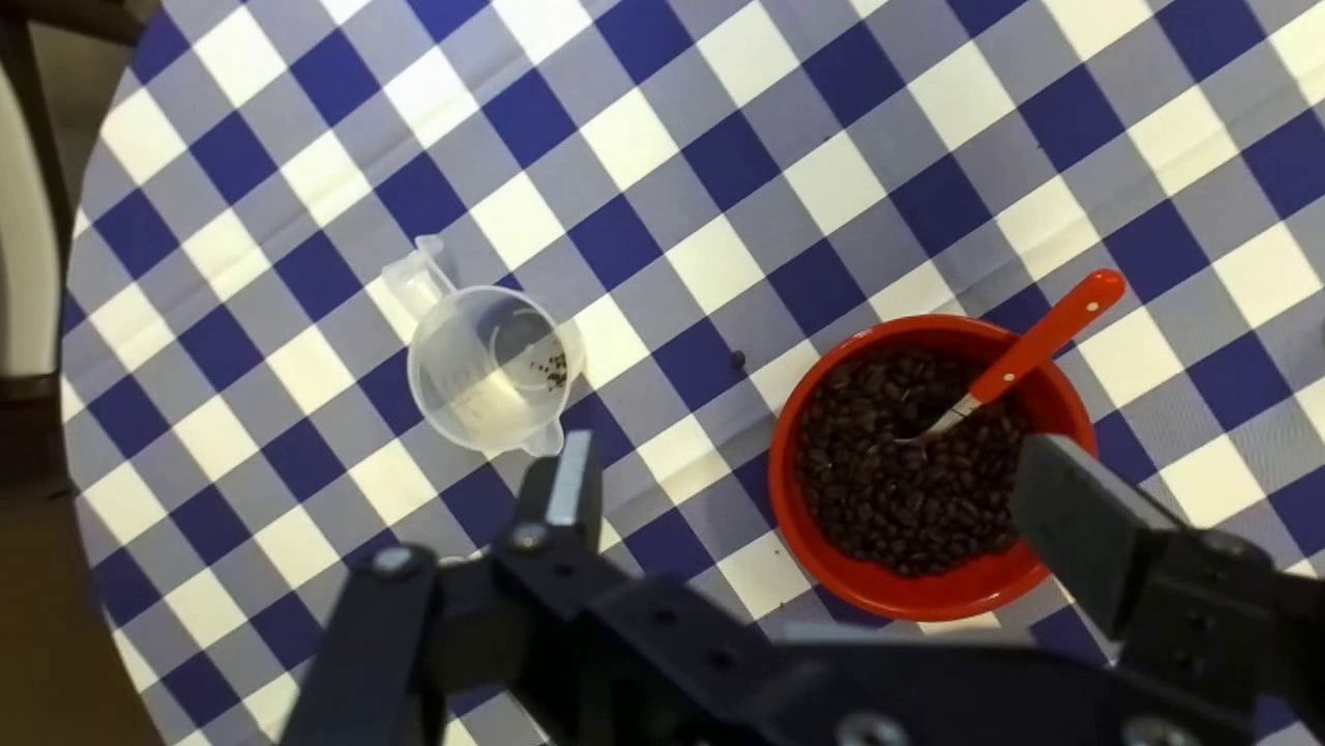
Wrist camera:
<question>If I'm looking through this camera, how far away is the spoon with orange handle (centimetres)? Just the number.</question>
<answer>32.6</answer>
